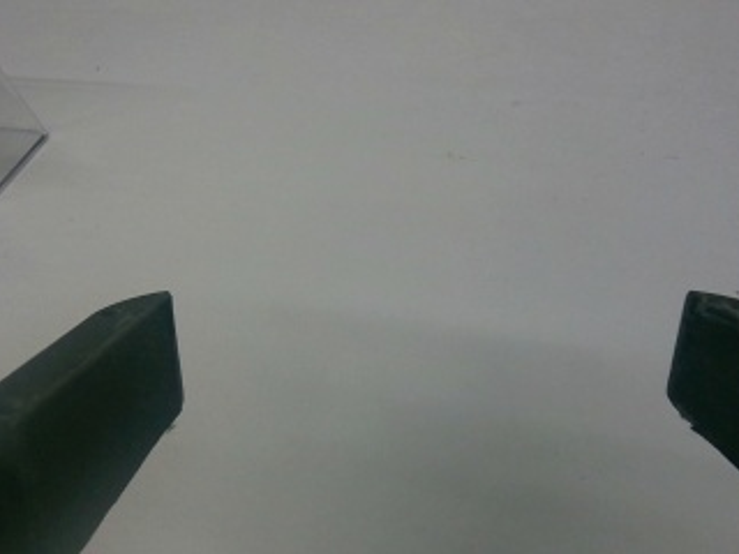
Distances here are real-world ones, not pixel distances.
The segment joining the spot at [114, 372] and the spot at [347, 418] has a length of 10.5 centimetres.
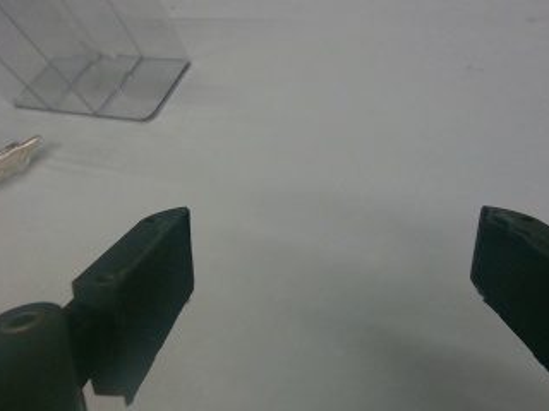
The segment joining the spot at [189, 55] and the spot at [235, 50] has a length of 3.4 centimetres.
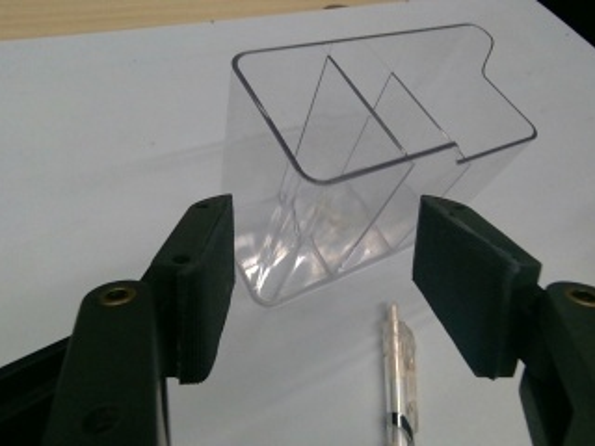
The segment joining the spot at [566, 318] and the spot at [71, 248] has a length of 20.3 centimetres.
